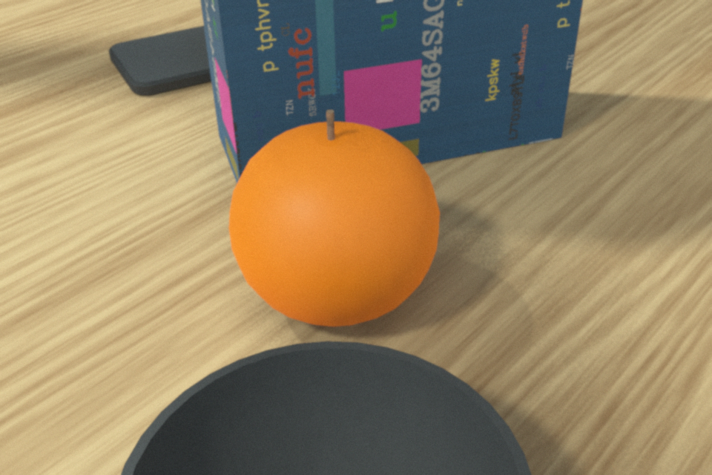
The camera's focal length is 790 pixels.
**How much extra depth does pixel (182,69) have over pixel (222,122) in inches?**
3.1 inches.

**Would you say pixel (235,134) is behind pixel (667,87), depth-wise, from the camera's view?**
No.

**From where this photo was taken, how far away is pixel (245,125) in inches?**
13.5 inches.

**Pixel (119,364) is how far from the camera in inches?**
11.0 inches.

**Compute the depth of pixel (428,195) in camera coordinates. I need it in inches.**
10.6 inches.

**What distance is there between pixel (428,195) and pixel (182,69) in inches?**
9.5 inches.

